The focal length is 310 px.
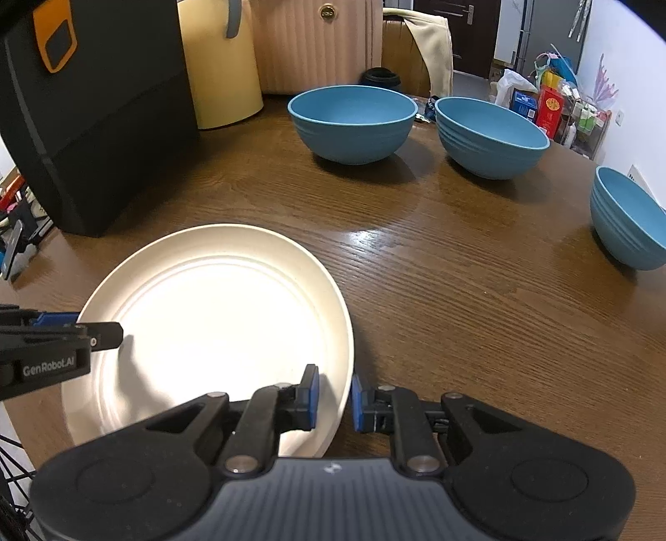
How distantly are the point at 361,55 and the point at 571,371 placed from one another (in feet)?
1.709

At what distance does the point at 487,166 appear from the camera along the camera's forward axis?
0.289 meters

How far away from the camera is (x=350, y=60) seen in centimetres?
38.7

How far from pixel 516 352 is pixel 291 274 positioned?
6.84 inches

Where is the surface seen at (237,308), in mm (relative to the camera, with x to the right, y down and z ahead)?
(-64, 6, 194)

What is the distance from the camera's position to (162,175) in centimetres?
36.1

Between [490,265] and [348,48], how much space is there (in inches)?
15.81

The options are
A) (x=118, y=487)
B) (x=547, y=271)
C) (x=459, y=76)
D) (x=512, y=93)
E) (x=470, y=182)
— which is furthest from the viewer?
(x=459, y=76)

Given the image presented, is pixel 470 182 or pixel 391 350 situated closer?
pixel 391 350

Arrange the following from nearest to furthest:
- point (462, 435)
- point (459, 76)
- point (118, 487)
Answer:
1. point (118, 487)
2. point (462, 435)
3. point (459, 76)

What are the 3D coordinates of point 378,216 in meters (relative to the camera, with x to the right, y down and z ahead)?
(0.041, -0.080, 0.288)

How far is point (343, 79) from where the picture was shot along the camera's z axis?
0.417 metres

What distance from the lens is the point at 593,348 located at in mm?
199

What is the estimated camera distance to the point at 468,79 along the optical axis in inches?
117.03

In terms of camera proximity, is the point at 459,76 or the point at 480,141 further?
the point at 459,76

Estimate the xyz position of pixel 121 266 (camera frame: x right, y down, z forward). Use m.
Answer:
(-0.153, -0.023, 0.181)

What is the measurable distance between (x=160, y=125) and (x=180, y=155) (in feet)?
0.211

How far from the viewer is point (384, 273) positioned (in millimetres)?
247

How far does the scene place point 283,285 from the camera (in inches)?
7.60

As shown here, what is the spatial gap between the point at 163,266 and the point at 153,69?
308 millimetres

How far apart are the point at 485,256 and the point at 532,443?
232mm

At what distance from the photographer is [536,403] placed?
18.0 centimetres

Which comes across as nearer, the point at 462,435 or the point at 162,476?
the point at 162,476
